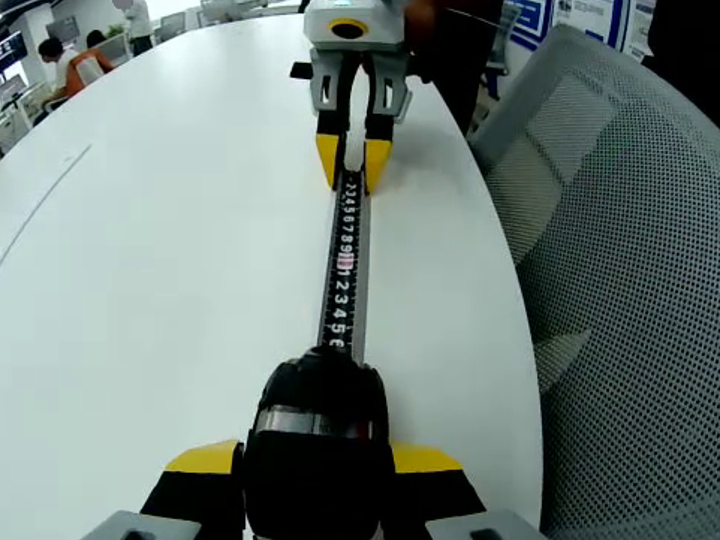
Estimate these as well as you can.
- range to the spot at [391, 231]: 9.8 inches
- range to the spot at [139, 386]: 6.3 inches
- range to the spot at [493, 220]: 10.5 inches
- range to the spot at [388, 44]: 8.1 inches
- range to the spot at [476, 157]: 13.9 inches
